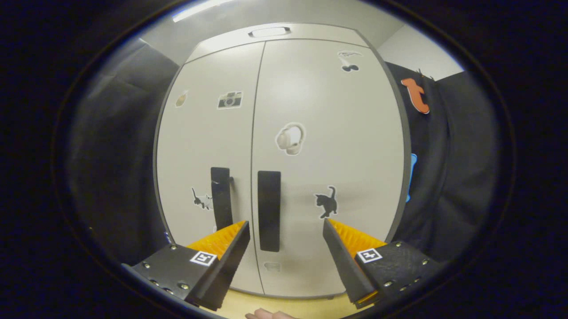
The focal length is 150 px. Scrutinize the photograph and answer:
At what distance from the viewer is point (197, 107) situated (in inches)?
9.10

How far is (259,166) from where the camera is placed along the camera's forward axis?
0.220 metres

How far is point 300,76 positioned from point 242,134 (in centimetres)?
15.4

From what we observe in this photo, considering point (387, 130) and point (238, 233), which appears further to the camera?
point (387, 130)

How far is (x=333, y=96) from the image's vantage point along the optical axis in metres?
0.200

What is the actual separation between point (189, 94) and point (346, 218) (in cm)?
43.0

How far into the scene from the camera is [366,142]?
196mm

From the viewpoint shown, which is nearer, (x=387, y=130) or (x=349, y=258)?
(x=349, y=258)

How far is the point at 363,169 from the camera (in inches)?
7.81

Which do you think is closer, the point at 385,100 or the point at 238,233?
the point at 238,233

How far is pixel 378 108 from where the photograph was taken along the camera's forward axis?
189 millimetres

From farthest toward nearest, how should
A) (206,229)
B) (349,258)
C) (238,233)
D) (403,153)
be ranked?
(206,229)
(403,153)
(238,233)
(349,258)

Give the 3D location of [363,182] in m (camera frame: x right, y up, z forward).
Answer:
(0.124, -0.036, 0.199)

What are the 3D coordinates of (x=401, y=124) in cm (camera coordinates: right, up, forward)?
(21.0, 7.9, 18.3)

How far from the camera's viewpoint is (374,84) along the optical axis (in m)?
0.186

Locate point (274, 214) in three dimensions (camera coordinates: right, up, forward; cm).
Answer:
(-1.5, -8.3, 18.9)

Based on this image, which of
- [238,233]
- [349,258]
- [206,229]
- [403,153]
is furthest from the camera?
[206,229]

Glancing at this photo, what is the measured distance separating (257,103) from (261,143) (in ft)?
0.265

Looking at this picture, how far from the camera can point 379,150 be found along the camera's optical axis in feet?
0.633

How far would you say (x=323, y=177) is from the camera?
207 millimetres

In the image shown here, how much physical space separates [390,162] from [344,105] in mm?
132

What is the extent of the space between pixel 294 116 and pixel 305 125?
22 mm

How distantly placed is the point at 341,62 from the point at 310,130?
18.2cm
